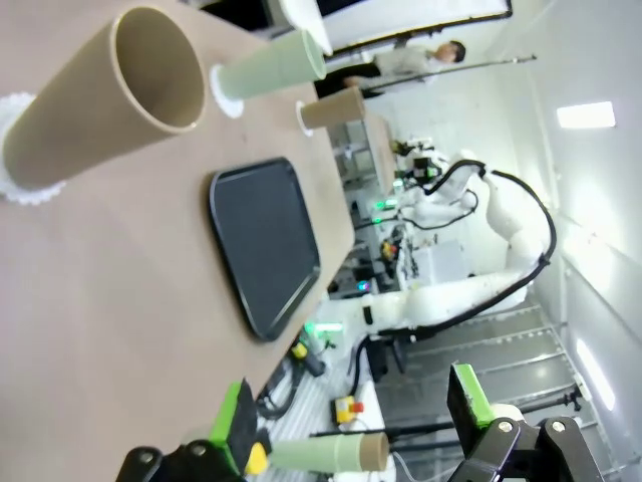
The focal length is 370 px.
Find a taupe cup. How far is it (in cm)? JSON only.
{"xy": [342, 107], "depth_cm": 85.8}
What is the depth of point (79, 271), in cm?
26.4
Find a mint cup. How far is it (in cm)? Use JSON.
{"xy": [291, 60], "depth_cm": 50.5}
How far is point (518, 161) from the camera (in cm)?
433.7
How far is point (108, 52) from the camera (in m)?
0.138
